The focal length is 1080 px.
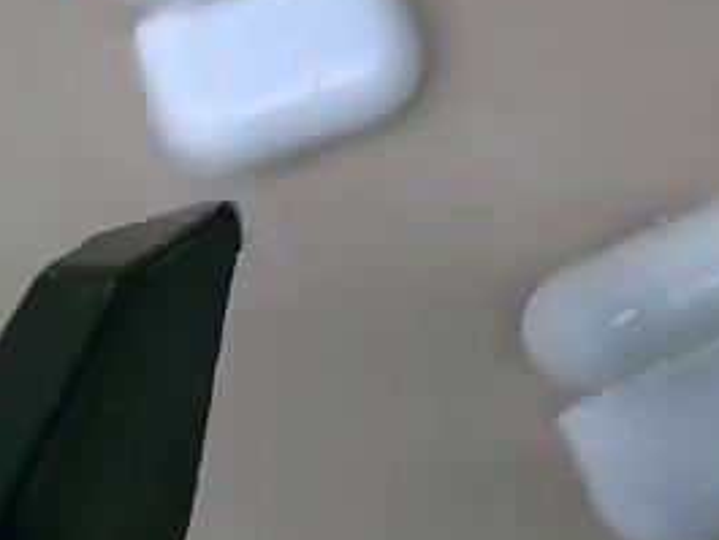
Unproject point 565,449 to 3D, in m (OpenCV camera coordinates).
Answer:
(0.033, 0.029, 0.171)

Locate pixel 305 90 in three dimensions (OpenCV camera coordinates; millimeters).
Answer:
(-9, -30, 178)

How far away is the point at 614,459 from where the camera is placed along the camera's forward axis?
16.7 centimetres

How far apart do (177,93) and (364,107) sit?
32 millimetres

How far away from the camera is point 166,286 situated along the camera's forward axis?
0.279 ft

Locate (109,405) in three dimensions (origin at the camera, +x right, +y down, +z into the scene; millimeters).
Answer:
(-16, 9, 73)

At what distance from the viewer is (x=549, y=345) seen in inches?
6.57

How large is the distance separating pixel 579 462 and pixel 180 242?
0.10 metres

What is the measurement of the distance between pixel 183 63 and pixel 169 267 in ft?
0.35

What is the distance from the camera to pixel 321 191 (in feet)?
0.62

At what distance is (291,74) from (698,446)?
3.52 inches

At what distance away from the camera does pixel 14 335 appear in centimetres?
7.3

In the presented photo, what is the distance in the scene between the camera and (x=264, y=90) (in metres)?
0.18

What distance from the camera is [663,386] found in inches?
6.61

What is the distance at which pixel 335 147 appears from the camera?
0.19 m

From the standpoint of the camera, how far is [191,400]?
3.55 inches
